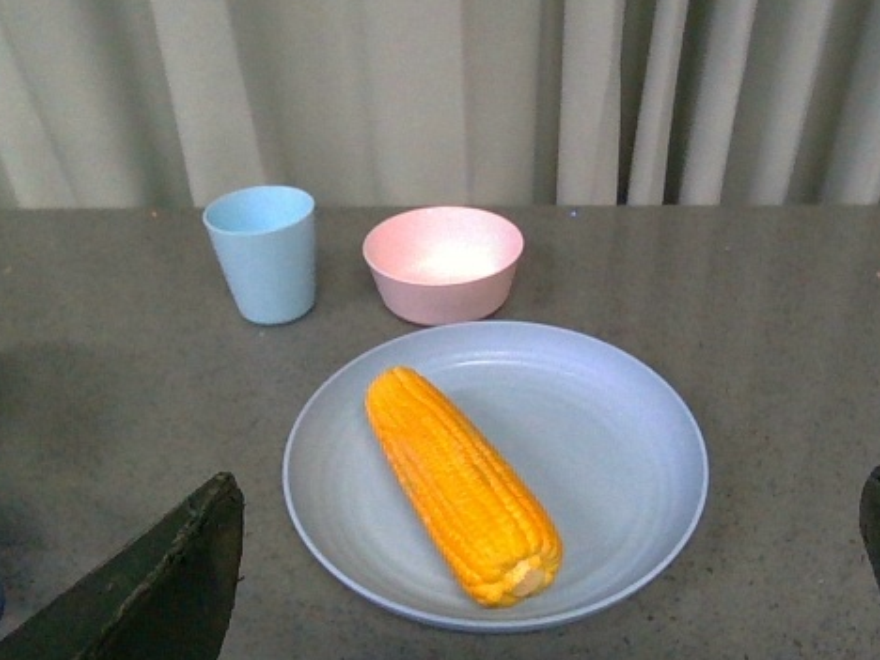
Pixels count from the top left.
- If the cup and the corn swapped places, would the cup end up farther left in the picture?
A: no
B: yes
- A: no
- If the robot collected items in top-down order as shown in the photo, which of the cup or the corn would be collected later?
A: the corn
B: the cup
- A: the corn
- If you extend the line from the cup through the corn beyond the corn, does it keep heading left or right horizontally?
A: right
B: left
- A: right
